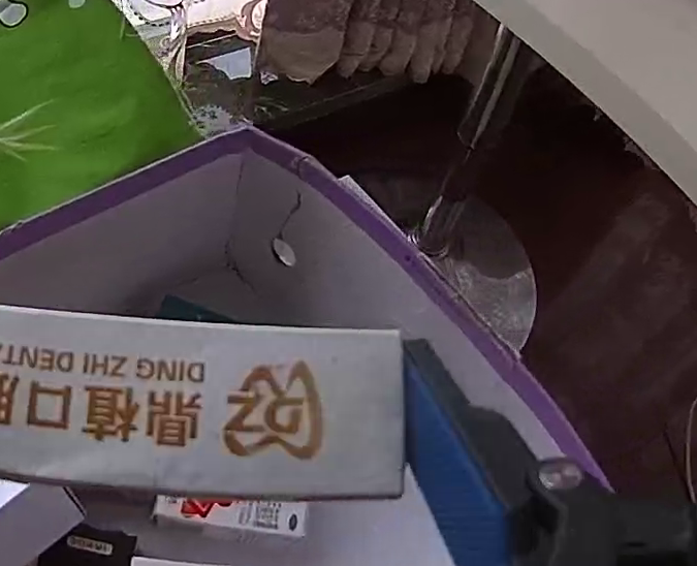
Q: Please tell me whether the spot at pixel (593, 60) or the spot at pixel (470, 517) is farther from the camera.
A: the spot at pixel (593, 60)
Q: Is the spot at pixel (5, 231) at less than 20 in from the camera?
A: yes
Q: Which of these is closer to the viewer: the spot at pixel (171, 218) or the spot at pixel (361, 121)?
A: the spot at pixel (171, 218)
Q: Along the viewing direction, how far away is the spot at pixel (579, 19) (inches)?
A: 10.4 in
